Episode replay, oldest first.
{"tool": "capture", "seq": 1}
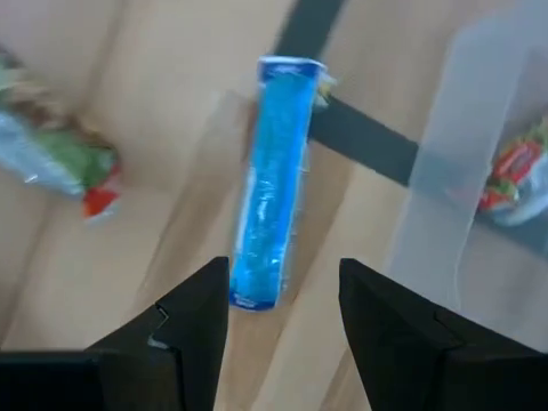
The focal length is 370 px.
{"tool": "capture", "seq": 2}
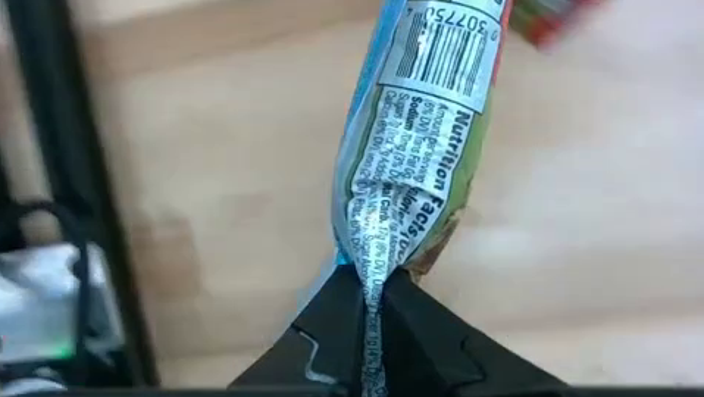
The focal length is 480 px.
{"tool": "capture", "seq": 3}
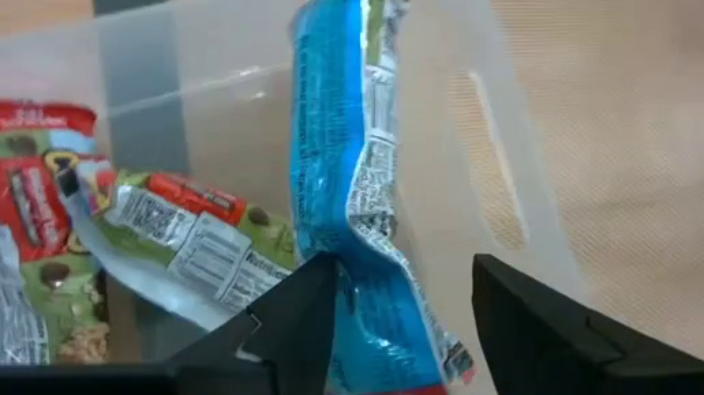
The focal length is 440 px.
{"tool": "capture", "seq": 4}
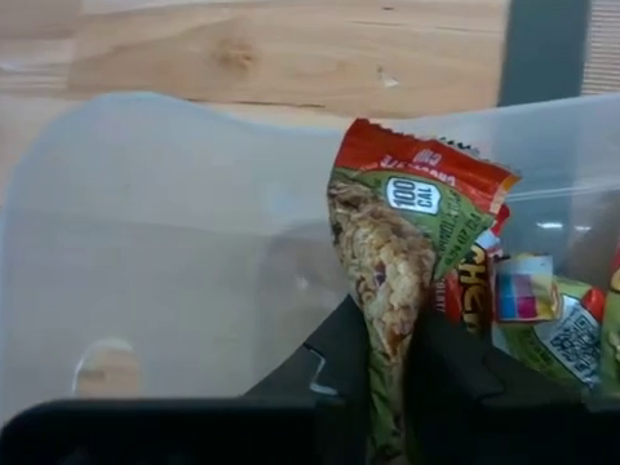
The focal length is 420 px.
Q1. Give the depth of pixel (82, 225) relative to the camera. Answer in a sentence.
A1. Looking through the camera, pixel (82, 225) is about 17.3cm away.

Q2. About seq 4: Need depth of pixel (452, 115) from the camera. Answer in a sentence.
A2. Relative to the camera, pixel (452, 115) sits at a depth of 14.1cm.

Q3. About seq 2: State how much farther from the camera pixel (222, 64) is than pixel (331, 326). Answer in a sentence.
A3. The depth of pixel (222, 64) exceeds that of pixel (331, 326) by 13.5cm.

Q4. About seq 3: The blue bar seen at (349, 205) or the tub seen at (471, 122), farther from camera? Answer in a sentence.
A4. Of the blue bar seen at (349, 205) and the tub seen at (471, 122), the more remote from the camera is the tub.

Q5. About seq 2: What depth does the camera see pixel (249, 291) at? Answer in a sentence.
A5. Relative to the camera, pixel (249, 291) sits at a depth of 22.6cm.

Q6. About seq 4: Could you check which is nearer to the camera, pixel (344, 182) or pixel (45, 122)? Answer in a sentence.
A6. Comparing pixel (344, 182) with pixel (45, 122), the nearer to the camera is pixel (344, 182).

